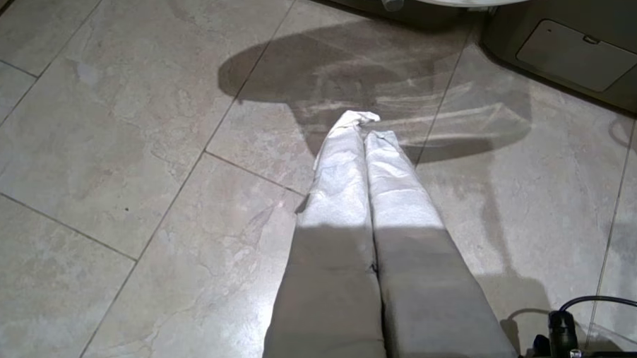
Query: Distance to the point at (453,75) exceeds distance to the point at (169,288) by how much, in m?
Result: 0.130 m.
Query: How far away does the point at (549,195) sit from the point where this was shot, in m?
Result: 0.790 m.
Query: distance from camera to the point at (253,214), in m?
Result: 0.777 m.
Query: At what distance from the camera does the point at (38,308) appear, in m?
Result: 0.724 m.
Query: What depth does the camera see the point at (476,217) at, in m?
Result: 0.776 m.
Query: How far away does the point at (368,53) sit from the point where this was shot, in m?
Result: 0.881 m.
